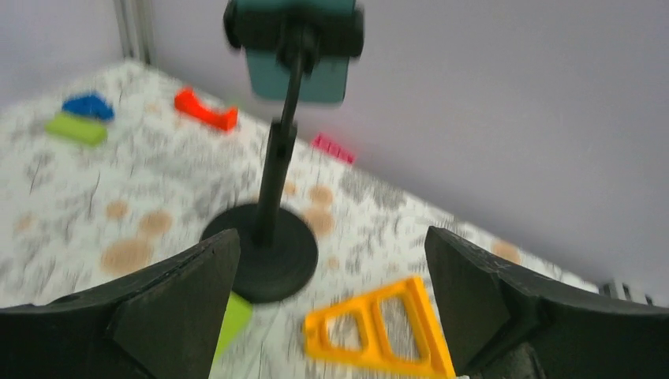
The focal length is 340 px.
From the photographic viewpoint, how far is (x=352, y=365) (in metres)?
0.278

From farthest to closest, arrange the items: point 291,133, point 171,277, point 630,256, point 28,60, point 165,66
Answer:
point 165,66, point 630,256, point 28,60, point 291,133, point 171,277

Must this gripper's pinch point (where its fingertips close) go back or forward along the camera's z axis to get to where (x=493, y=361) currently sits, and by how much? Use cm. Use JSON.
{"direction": "back", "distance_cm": 6.3}

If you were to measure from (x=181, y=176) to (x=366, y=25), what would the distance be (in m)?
0.258

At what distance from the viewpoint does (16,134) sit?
0.347 meters

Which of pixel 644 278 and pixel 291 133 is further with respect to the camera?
pixel 644 278

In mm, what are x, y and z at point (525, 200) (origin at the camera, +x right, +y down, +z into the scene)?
(236, 10, 420)

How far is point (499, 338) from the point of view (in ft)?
0.270

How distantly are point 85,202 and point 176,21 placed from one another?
10.82 inches

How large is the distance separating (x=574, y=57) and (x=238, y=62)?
1.261 ft

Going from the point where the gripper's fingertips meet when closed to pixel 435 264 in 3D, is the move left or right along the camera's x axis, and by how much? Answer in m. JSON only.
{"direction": "right", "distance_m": 0.042}

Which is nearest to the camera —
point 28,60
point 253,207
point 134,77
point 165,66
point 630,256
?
point 253,207

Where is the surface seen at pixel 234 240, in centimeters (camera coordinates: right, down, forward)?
(-4.3, 2.0, 14.4)

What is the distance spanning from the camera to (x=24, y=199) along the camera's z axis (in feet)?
0.991

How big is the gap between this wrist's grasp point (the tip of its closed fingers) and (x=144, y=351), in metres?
0.085

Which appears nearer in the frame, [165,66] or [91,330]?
[91,330]

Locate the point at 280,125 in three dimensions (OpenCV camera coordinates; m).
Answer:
(-0.035, -0.043, 0.216)

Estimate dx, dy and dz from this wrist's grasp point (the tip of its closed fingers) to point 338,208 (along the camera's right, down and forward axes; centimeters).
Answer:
(0.4, -0.2, 24.5)

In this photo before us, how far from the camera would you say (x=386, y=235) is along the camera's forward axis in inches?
15.20

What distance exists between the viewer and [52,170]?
32.9 centimetres

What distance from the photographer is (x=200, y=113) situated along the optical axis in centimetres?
43.2

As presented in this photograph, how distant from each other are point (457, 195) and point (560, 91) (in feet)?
0.549

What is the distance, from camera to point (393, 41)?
0.364 meters

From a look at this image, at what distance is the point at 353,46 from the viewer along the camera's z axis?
0.207 metres

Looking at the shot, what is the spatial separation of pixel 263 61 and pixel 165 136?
0.239m

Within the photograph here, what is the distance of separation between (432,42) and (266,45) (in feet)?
0.698

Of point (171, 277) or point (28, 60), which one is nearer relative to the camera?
point (171, 277)
